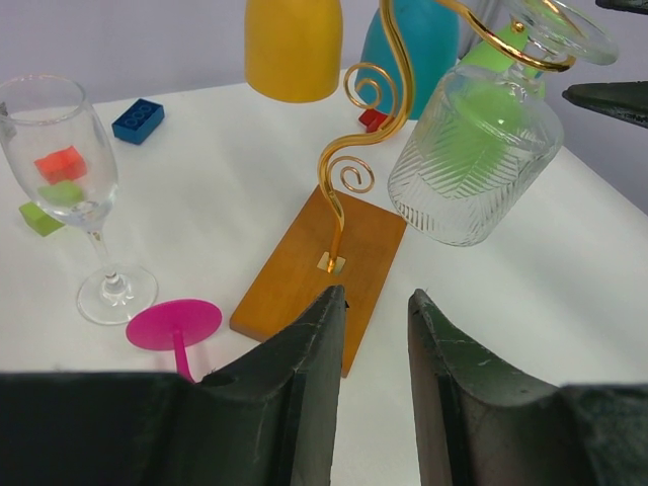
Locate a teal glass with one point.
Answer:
(433, 42)

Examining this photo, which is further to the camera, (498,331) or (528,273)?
(528,273)

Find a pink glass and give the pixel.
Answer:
(174, 324)

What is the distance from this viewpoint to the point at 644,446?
0.092 feet

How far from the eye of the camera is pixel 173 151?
57.2 centimetres

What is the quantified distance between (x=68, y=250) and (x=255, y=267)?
18.2 cm

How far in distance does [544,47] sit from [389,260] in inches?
13.16

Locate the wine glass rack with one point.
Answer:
(332, 217)

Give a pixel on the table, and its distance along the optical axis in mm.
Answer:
(565, 305), 499 mm

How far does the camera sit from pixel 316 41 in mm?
332

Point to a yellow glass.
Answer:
(292,46)

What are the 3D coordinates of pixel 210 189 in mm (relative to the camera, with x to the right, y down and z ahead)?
(-134, -63, 538)

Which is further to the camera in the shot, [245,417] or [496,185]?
[496,185]

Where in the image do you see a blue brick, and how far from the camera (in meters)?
(138, 120), 0.568 meters

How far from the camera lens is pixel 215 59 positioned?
66.3cm

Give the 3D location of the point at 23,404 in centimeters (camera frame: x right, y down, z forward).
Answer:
(-2.3, 1.2, 3.5)

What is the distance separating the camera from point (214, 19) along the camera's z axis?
0.62 meters

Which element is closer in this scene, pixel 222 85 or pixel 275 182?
pixel 275 182

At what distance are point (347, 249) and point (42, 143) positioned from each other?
0.29 metres

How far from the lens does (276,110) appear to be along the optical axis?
0.66 m

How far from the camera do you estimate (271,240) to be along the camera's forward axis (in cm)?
50.2

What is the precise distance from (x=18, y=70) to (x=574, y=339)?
723mm

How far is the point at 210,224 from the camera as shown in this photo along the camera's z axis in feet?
1.66
